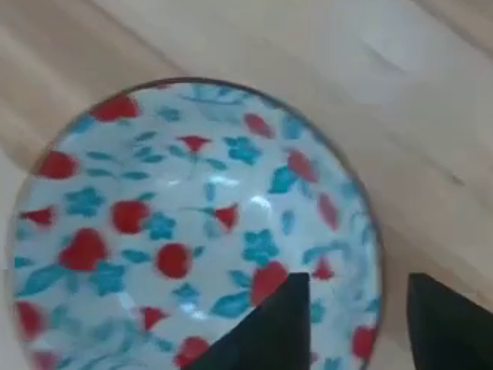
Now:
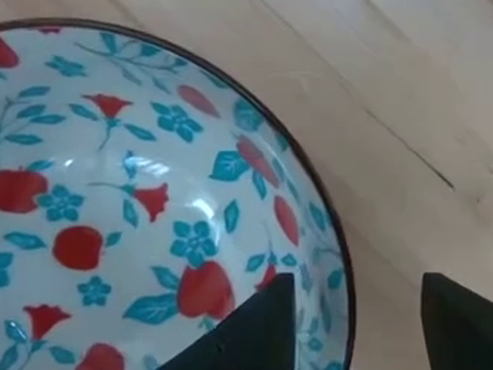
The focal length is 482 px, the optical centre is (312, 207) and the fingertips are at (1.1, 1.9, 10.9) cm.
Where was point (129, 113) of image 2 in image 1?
[208, 149]
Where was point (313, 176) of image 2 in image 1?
[351, 175]
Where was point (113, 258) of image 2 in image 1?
[198, 267]
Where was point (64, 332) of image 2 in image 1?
[165, 327]
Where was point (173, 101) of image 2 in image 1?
[240, 132]
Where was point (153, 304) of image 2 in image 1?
[231, 301]
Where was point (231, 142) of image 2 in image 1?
[284, 158]
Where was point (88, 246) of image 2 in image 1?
[179, 259]
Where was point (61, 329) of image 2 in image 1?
[162, 325]
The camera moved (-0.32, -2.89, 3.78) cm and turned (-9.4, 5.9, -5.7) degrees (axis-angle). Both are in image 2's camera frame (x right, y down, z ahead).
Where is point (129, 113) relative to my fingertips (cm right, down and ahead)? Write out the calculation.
Same point in image 1: (208, 149)
Lens distortion: small
Corrected for the turn = (208, 149) rotated by (9.4, -5.9, 5.7) degrees = (161, 50)
Disparity in y = 50 - 113 = -63 px
Pixels from centre = 50 - 207 = -157 px
Depth = (focal length × move down - pixels from centre × move ahead) / disparity = (482 × (-2.89) - (-157) × 3.78) / (-63) = (-1392.98 - (-593.46)) / (-63) = -799.52 / (-63) = 12.7 cm
Right of the camera = (x - centre x) × depth / focal length = (129 - 312) × 12.7 / 482 = -4.8 cm
Down from the camera = (y - centre y) × depth / focal length = (113 - 207) × 12.7 / 482 = -2.5 cm
Offset = (right, down, depth) - fingertips = (-4.8, -2.5, 12.7) - (1.1, 1.9, 10.9) = (-5.9, -4.4, 1.8) cm
Between the fingers? no
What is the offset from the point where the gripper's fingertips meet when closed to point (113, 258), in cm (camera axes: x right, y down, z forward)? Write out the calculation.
Same point in image 1: (198, 267)
Lens distortion: small
Corrected for the turn = (198, 267) rotated by (9.4, -5.9, 5.7) degrees = (143, 174)
Disparity in y = 174 - 258 = -84 px
Pixels from centre = 174 - 207 = -33 px
Depth = (focal length × move down - pixels from centre × move ahead) / disparity = (482 × (-2.89) - (-33) × 3.78) / (-84) = (-1392.98 - (-124.74)) / (-84) = -1268.24 / (-84) = 15.1 cm
Right of the camera = (x - centre x) × depth / focal length = (113 - 312) × 15.1 / 482 = -6.2 cm
Down from the camera = (y - centre y) × depth / focal length = (258 - 207) × 15.1 / 482 = 1.6 cm
Offset = (right, down, depth) - fingertips = (-6.2, 1.6, 15.1) - (1.1, 1.9, 10.9) = (-7.3, -0.3, 4.2) cm
Between the fingers? no
